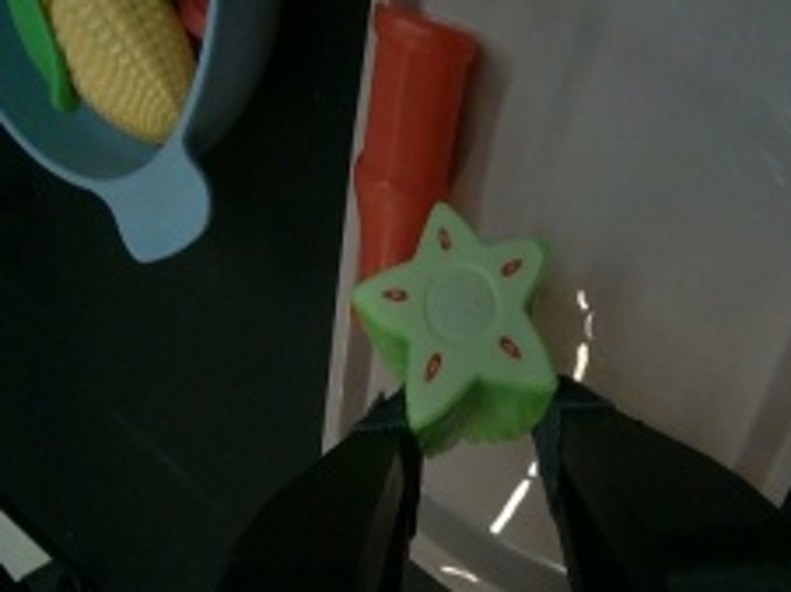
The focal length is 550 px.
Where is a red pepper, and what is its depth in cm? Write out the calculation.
Location: (414, 127)
Endpoints: (366, 137), (456, 149)
Size in the image = sqrt((456 - 366)^2 + (149 - 137)^2) = 91 px
Actual size: about 2.7 cm
Distance from the camera = focal length * actual size / size in the image = 550 * 2.7 / 91 = 16.3 cm
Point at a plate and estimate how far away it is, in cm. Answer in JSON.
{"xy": [719, 169], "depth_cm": 14.9}
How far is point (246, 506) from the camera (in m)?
0.254
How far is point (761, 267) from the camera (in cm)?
15.0
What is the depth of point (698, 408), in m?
0.165
